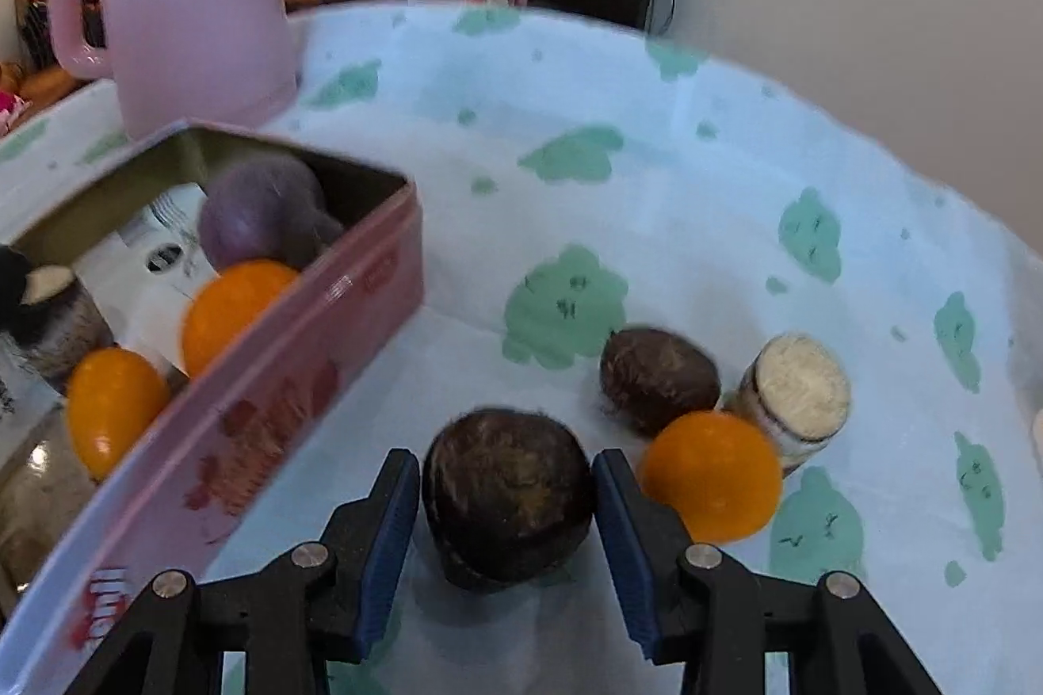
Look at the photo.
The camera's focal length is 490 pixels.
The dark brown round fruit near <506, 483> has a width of 1.5 inches.
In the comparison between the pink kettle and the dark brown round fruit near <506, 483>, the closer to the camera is the dark brown round fruit.
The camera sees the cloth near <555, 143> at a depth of 10.6 inches.
